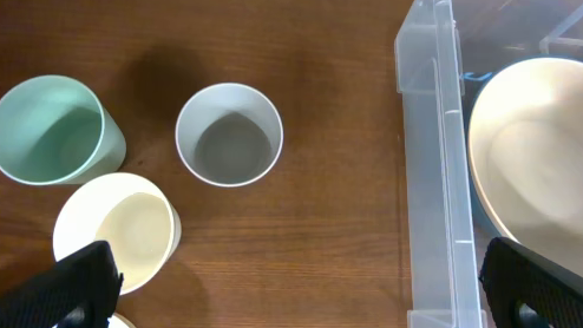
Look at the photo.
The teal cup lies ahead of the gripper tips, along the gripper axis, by 0.218 meters.
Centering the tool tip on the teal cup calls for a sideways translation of 0.214 meters to the left.
